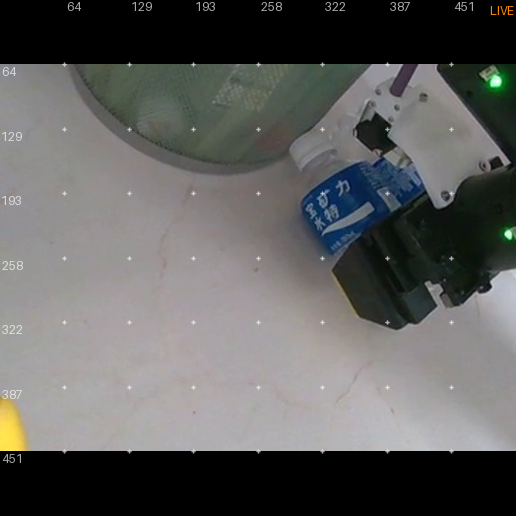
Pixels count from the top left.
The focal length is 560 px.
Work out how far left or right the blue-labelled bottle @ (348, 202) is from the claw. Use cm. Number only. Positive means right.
5.1
